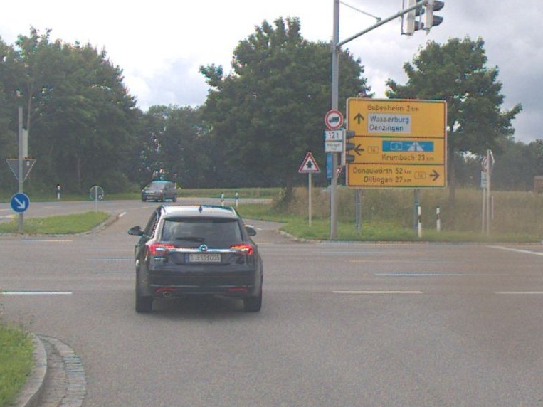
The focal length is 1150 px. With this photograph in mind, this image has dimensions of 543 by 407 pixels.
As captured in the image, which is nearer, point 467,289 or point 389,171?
point 467,289

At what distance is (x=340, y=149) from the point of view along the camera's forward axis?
121 ft

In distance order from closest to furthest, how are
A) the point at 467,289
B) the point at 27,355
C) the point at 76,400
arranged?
the point at 76,400
the point at 27,355
the point at 467,289

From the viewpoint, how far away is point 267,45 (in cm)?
6852

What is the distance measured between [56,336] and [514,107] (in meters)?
44.8

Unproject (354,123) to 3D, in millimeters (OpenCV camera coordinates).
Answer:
(2751, -2508, 37659)

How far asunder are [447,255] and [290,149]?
37.1 meters

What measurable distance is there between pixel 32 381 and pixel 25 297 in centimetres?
916

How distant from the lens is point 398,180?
1492 inches

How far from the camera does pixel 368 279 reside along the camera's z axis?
22516mm

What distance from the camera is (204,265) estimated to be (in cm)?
1569

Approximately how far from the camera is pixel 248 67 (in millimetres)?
66504

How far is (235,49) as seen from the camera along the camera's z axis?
69057mm

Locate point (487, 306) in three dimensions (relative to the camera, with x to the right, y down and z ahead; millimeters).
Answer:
(3480, 1576, 18289)

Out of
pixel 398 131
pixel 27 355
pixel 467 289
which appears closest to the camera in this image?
pixel 27 355

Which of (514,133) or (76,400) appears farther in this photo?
(514,133)

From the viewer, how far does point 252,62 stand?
6779cm

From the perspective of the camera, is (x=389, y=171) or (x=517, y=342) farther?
(x=389, y=171)

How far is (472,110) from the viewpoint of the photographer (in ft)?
174

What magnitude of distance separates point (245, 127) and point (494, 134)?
55.7ft

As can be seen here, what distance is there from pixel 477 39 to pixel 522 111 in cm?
410

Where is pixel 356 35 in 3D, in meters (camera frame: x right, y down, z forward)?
(2.57, -4.82, 34.47)

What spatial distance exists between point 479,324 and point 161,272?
4.43 metres
